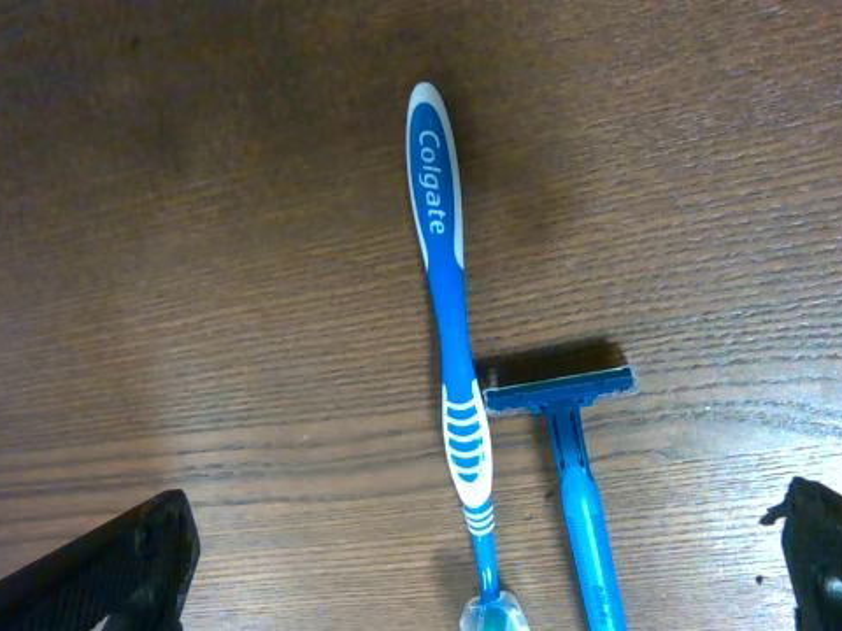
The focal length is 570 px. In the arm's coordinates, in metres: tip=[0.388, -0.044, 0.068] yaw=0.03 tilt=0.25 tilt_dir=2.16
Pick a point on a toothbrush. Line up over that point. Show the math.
Toothbrush: pixel (458, 400)
Going straight down, the gripper lands at: (499, 388)
Offset right in the picture ≈ -0.011 m
Offset up in the picture ≈ -0.003 m
Picture right, in the arm's axes = (cos(yaw), sin(yaw)) = (cos(0.03), sin(0.03)) = (1.000, 0.030)
Picture up, in the arm's axes = (-sin(yaw), cos(yaw)) = (-0.030, 1.000)
Move = offset right × picture right + offset up × picture up = -0.011 × (1.000, 0.030) + (-0.003) × (-0.030, 1.000) = (-0.011, -0.003) m
New position = tip + move = (0.388, -0.044) + (-0.011, -0.003) = (0.377, -0.047) m
Distance to move = √((-0.011)² + (-0.003)²) = 0.011 m
Lined up already (within 0.02 m)? 0.011 < 0.02, so yes
